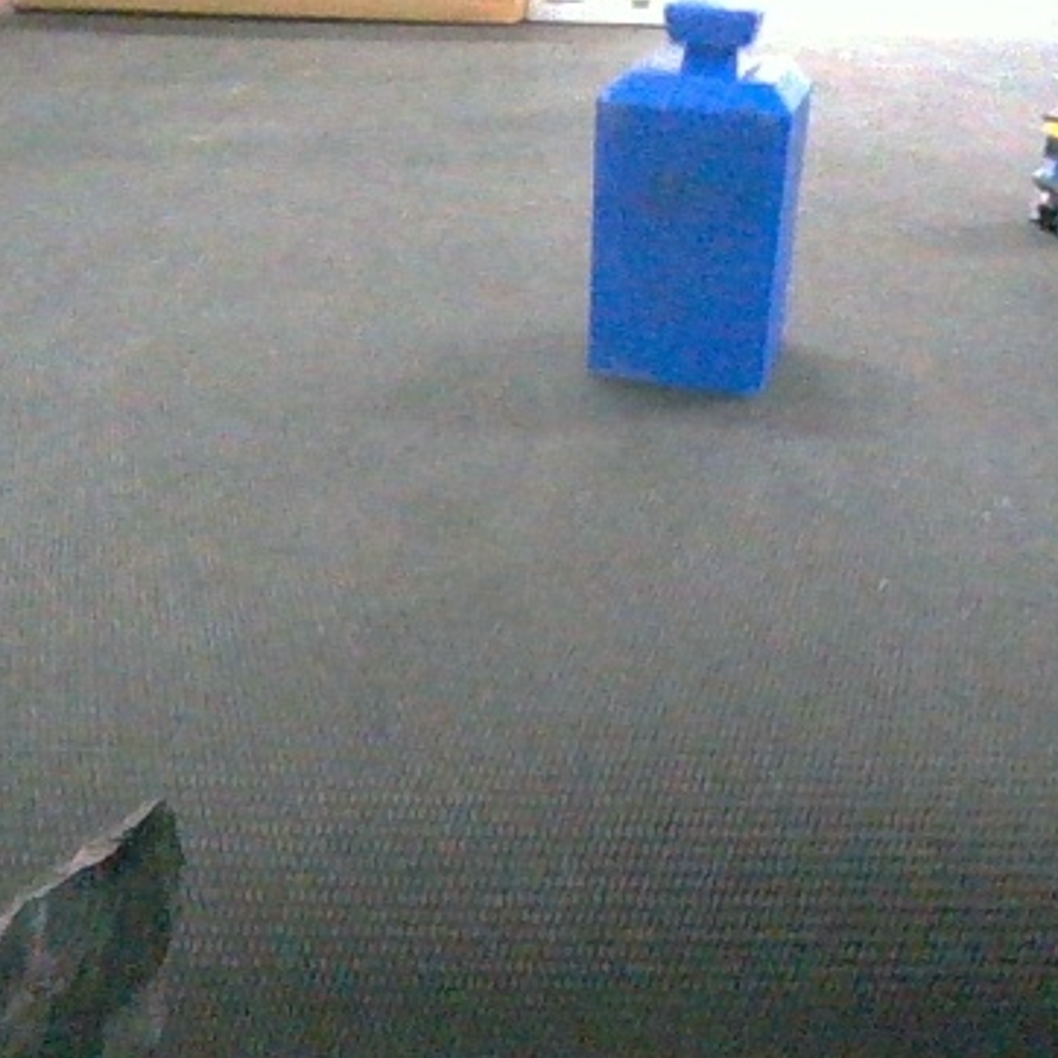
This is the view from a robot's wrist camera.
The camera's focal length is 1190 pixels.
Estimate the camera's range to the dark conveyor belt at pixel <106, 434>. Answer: Approx. 28.2 centimeters
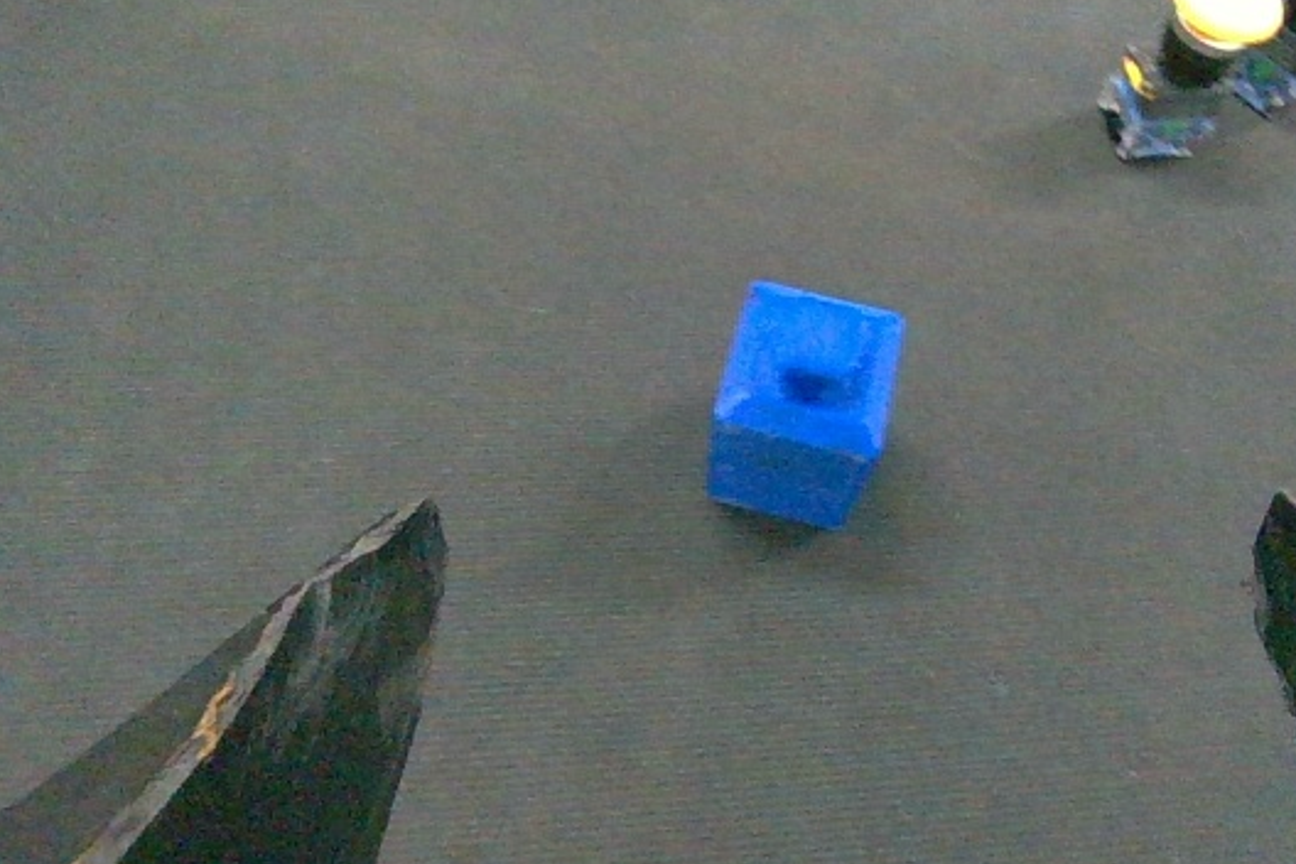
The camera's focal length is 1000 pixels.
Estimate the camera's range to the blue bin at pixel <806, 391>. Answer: Approx. 27.2 centimeters
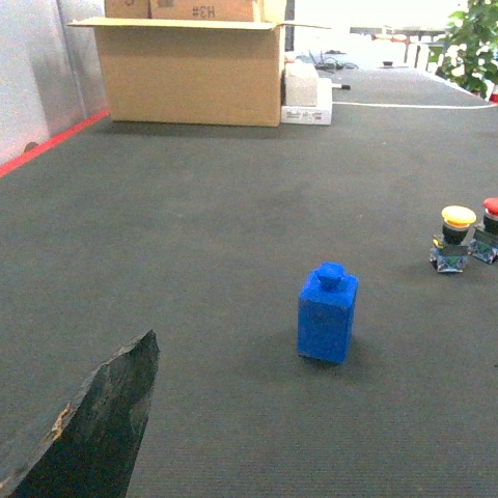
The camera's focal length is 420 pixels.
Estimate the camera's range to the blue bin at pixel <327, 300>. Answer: Approx. 36.2 centimeters
